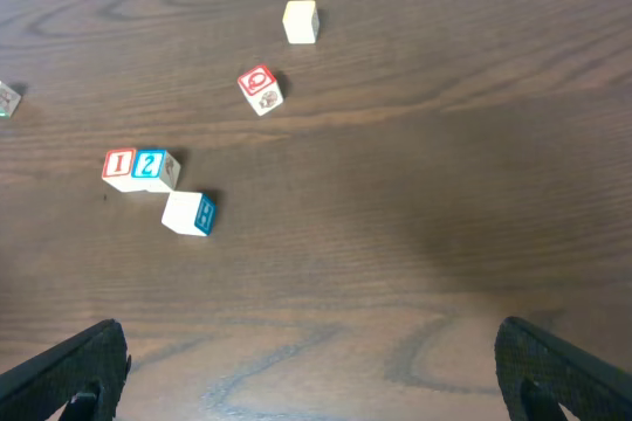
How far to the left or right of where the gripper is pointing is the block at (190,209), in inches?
Left 3.9 inches.
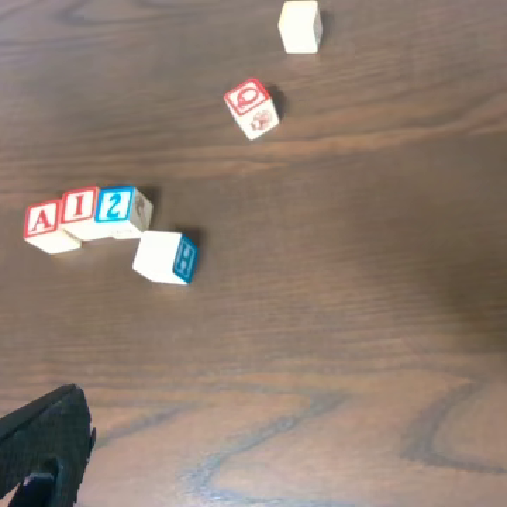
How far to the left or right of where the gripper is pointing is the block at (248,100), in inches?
Left 1.9 inches.
